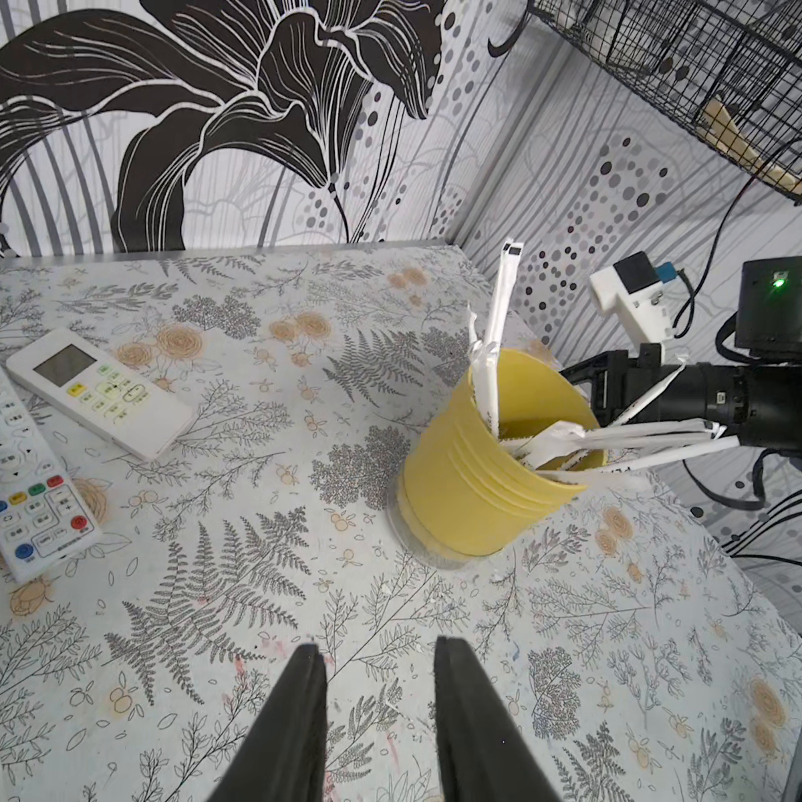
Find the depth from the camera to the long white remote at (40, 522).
28.3 centimetres
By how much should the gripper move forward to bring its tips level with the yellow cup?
19.8 centimetres
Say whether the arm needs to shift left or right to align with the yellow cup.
right
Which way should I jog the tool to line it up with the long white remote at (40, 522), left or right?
left
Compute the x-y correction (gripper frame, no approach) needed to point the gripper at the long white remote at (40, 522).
21.0 centimetres to the left, 10.2 centimetres down
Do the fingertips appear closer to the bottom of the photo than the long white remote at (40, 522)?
yes
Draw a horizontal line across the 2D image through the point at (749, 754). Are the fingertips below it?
no
